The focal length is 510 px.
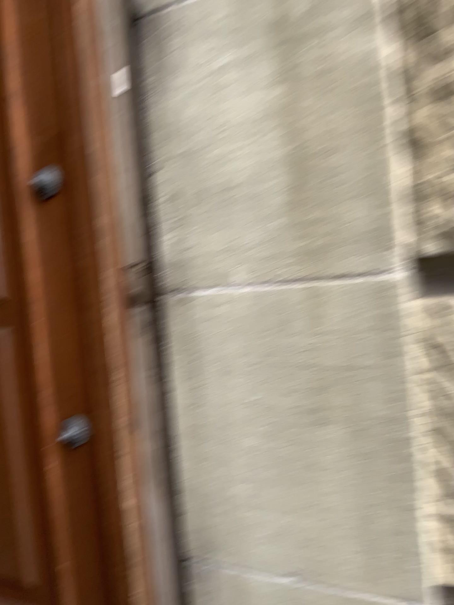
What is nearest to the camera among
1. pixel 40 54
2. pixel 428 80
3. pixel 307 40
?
pixel 428 80

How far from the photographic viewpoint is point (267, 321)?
2.81 feet

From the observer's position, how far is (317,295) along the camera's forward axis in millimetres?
814

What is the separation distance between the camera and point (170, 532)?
3.48 ft

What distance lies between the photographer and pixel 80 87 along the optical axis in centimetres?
97

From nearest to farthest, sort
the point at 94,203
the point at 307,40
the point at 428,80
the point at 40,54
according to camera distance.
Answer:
the point at 428,80, the point at 307,40, the point at 94,203, the point at 40,54

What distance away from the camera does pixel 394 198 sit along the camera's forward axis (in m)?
0.75

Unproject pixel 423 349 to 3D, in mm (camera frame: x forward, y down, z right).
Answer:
(758, 73, 293)

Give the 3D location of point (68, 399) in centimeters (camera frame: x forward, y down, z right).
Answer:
(107, 21, -34)

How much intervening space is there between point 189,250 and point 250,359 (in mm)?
225

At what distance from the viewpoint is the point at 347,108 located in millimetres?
769

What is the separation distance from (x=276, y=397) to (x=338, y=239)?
28cm

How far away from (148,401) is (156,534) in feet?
0.89

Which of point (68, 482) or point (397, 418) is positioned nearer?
point (397, 418)

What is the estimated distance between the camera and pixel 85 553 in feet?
3.54

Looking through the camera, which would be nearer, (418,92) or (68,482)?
(418,92)

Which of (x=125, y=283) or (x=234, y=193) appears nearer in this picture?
(x=234, y=193)

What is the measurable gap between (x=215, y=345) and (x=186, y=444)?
20 centimetres

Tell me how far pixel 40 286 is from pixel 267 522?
2.12ft

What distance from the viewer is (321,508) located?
834 millimetres

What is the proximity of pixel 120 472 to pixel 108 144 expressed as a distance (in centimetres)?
65

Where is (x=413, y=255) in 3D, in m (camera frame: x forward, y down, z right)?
(0.75, -0.07, 0.28)

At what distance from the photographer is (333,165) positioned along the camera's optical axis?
2.58 ft
